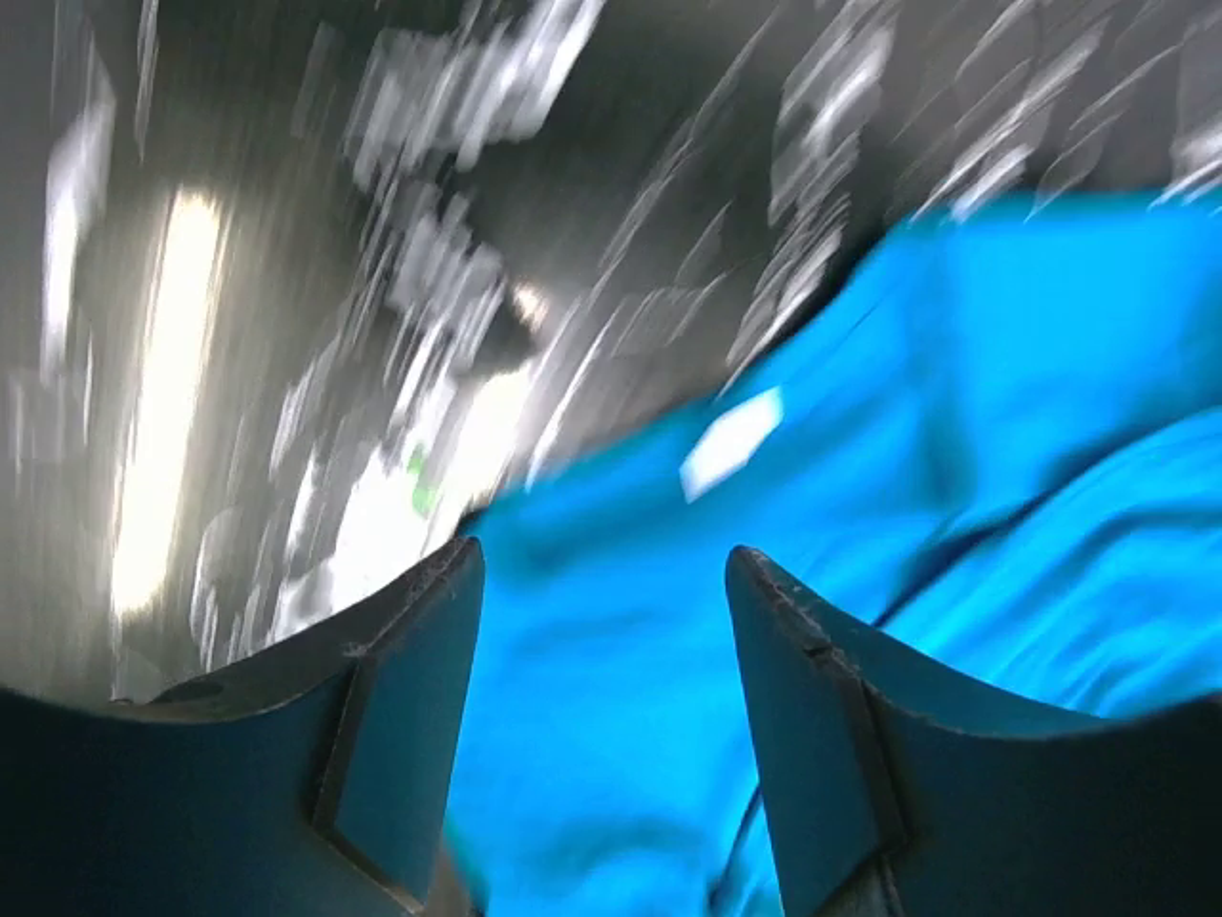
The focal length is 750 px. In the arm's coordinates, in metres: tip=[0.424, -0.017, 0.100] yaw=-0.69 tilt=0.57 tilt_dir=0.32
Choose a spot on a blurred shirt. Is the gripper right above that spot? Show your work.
Blurred shirt: pixel (659, 593)
Spot straight below the gripper: (514, 423)
Offset right in the picture ≈ 0.048 m
Offset up in the picture ≈ -0.066 m
Picture right, in the arm's axes = (cos(yaw), sin(yaw)) = (cos(-0.69), sin(-0.69)) = (0.771, -0.637)
Picture up, in the arm's axes = (-sin(yaw), cos(yaw)) = (0.637, 0.771)
Move = offset right · picture right + offset up · picture up = 0.048 · (0.771, -0.637) + (-0.066) · (0.637, 0.771) = (-0.005, -0.081) m
Goal = tip + move = (0.424, -0.017) + (-0.005, -0.081) = (0.419, -0.098) m
Length of the move = √((-0.005)² + (-0.081)²) = 0.081 m
Lined up (within 0.02 m)? 0.081 ≥ 0.02, so no
